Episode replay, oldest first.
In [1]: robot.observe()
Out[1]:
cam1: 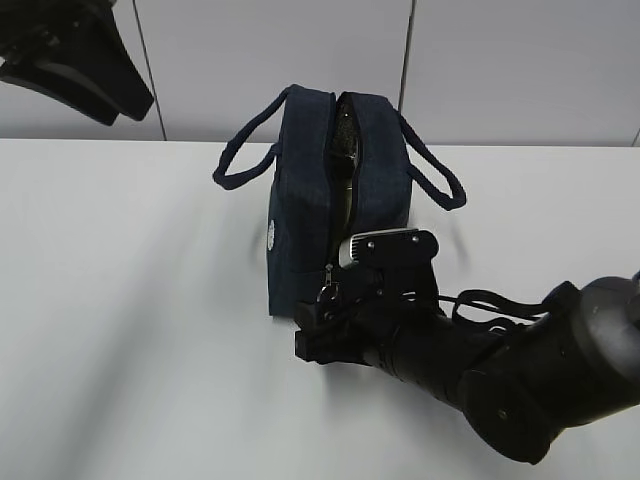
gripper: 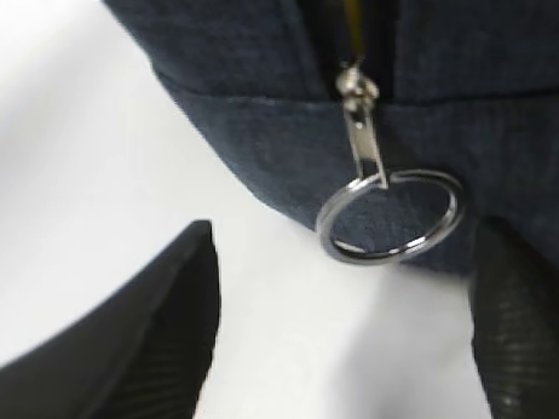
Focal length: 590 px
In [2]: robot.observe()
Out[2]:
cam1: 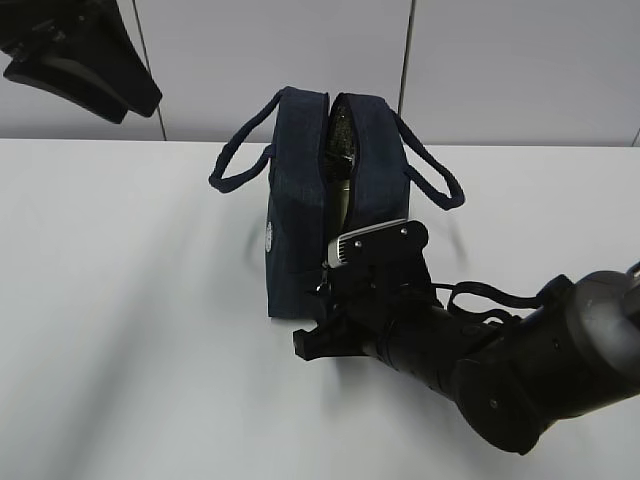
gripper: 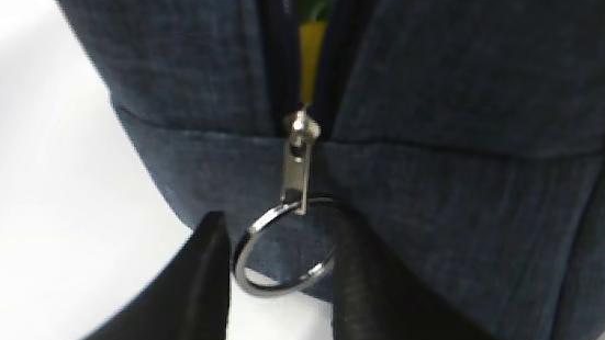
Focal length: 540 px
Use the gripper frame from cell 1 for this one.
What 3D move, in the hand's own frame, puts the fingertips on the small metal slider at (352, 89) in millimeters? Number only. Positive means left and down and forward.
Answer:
-2, -40, -7
